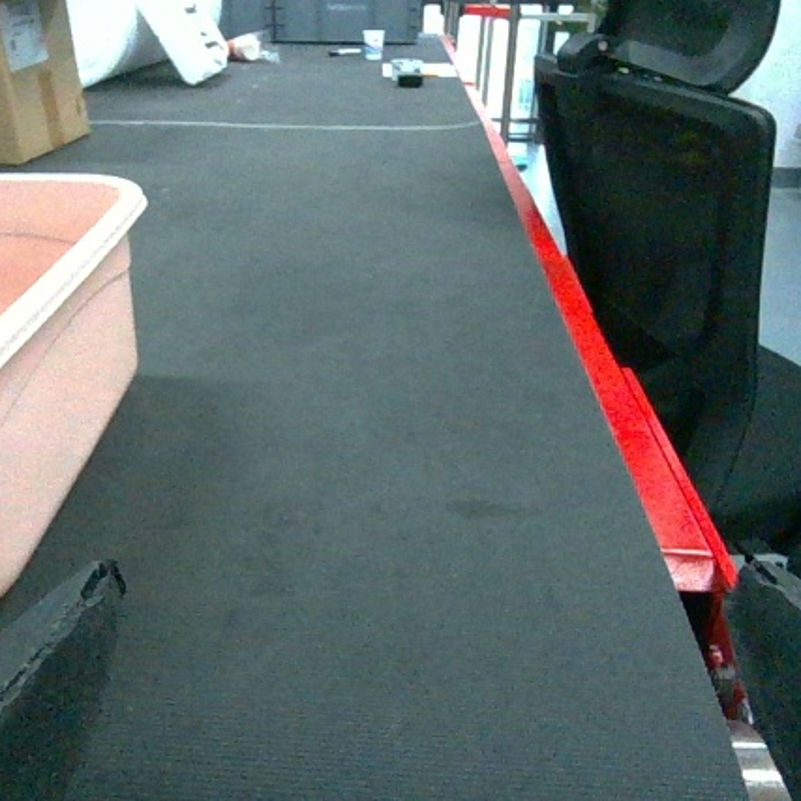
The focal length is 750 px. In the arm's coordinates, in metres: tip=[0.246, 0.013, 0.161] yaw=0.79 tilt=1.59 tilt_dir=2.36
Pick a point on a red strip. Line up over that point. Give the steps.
Red strip: pixel (696, 556)
Going straight down, the gripper lands: below the picture
Error right in the picture ≈ 0.184 m
Error up in the picture ≈ 0.259 m
Picture right, in the arm's axes = (cos(yaw), sin(yaw)) = (cos(0.79), sin(0.79)) = (0.704, 0.710)
Picture up, in the arm's axes = (-sin(yaw), cos(yaw)) = (-0.710, 0.704)
Move = error right × picture right + error up × picture up = 0.184 × (0.704, 0.710) + 0.259 × (-0.710, 0.704) = (-0.054, 0.313) m
New position = tip + move = (0.246, 0.013) + (-0.054, 0.313) = (0.192, 0.326) m
Length of the move = √((-0.054)² + 0.313²) = 0.318 m
Lined up to begin with (within 0.02 m)? 0.318 ≥ 0.02, so no
